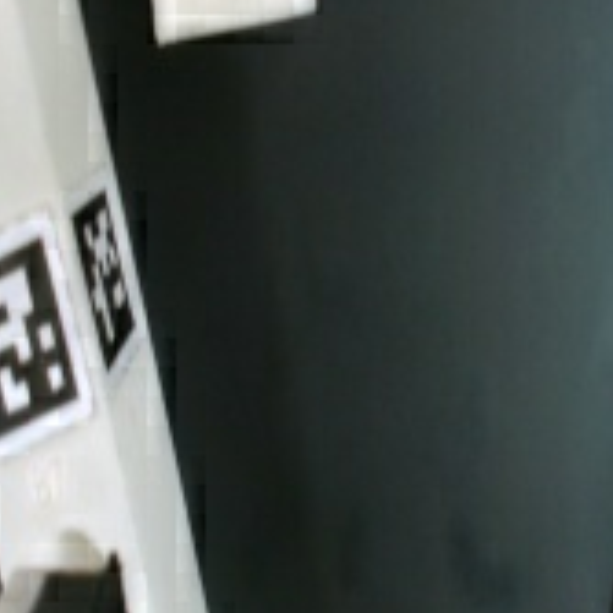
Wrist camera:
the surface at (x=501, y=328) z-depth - 0.152 metres
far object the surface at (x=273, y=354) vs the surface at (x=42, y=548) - the surface at (x=273, y=354)
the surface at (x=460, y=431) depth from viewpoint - 0.156 metres
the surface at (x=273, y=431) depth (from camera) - 0.157 metres
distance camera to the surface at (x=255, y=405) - 0.156 metres
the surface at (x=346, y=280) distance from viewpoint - 0.150 metres
